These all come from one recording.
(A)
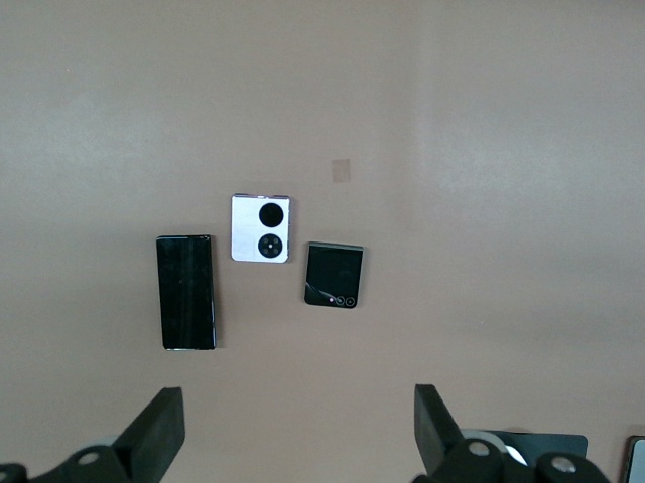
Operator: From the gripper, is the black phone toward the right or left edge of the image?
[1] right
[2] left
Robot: 2
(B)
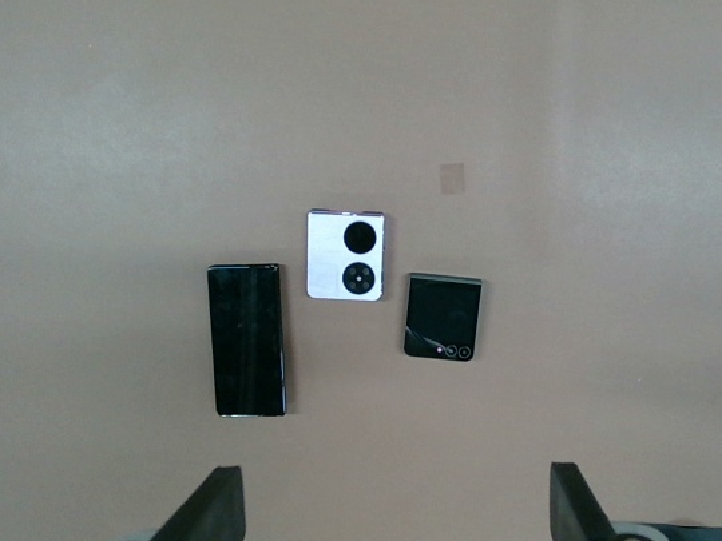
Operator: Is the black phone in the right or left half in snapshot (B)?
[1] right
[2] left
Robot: 2
